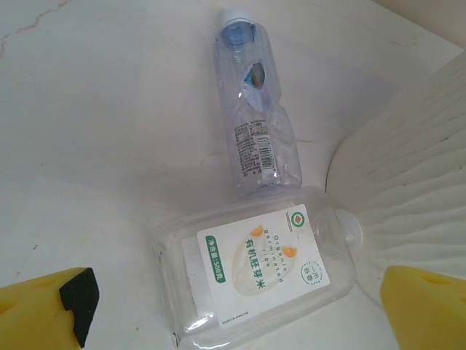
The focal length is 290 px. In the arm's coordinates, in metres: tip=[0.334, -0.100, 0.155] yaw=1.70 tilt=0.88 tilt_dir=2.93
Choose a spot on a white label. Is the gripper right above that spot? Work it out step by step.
White label: at (255, 270)
Going straight down, the gripper lands at: (182, 283)
Offset right in the image ≈ 0.047 m
Offset up in the image ≈ 0.007 m
Image right, in the arm's axes = (cos(yaw), sin(yaw)) = (cos(1.70), sin(1.70)) = (-0.129, 0.992)
Image up, in the arm's axes = (-sin(yaw), cos(yaw)) = (-0.992, -0.129)
Move = offset right * image right + offset up * image up = 0.047 * (-0.129, 0.992) + 0.007 * (-0.992, -0.129) = (-0.013, 0.046) m
Target = tip + move = (0.334, -0.100) + (-0.013, 0.046) = (0.321, -0.054) m
Distance to move = sqrt((-0.013)^2 + 0.046^2) = 0.048 m
Lined up (within 0.02 m)? 0.048 >= 0.02, so no
